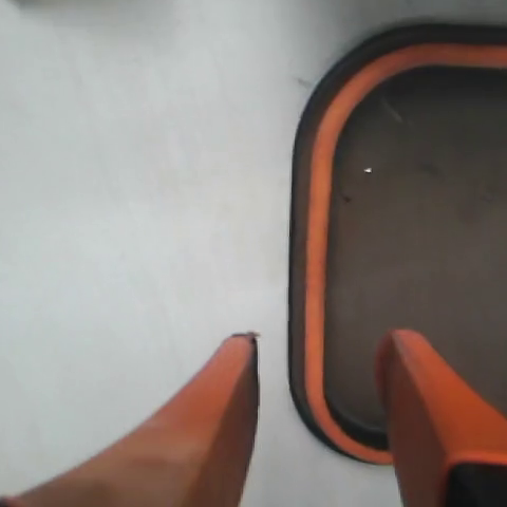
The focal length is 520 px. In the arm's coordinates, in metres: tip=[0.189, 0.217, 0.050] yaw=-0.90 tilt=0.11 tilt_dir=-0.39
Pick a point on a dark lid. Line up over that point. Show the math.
Dark lid: at (467, 233)
Going straight down, the gripper lands at: (308, 277)
Gap right in the picture ≈ 0.057 m
Gap up in the picture ≈ 0.012 m
Picture right, in the arm's axes = (cos(yaw), sin(yaw)) = (cos(-0.90), sin(-0.90)) = (0.622, -0.783)
Picture up, in the arm's axes = (-sin(yaw), cos(yaw)) = (0.783, 0.622)
Move = gap right × picture right + gap up × picture up = 0.057 × (0.622, -0.783) + 0.012 × (0.783, 0.622) = (0.045, -0.037) m
Goal = tip + move = (0.189, 0.217) + (0.045, -0.037) = (0.234, 0.180) m
Length of the move = √(0.045² + (-0.037)²) = 0.058 m
Lined up to begin with (within 0.02 m)? 0.058 ≥ 0.02, so no
